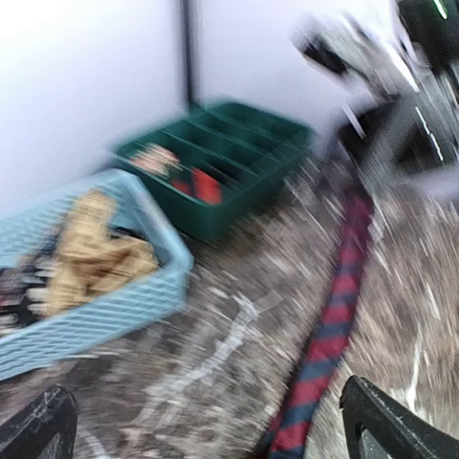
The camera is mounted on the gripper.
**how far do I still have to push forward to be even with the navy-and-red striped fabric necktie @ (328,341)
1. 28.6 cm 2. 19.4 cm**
2

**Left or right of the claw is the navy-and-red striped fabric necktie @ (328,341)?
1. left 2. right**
2

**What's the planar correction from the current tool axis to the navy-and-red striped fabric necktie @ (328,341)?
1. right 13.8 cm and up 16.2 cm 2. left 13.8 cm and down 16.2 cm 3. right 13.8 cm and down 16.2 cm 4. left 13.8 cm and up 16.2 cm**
3

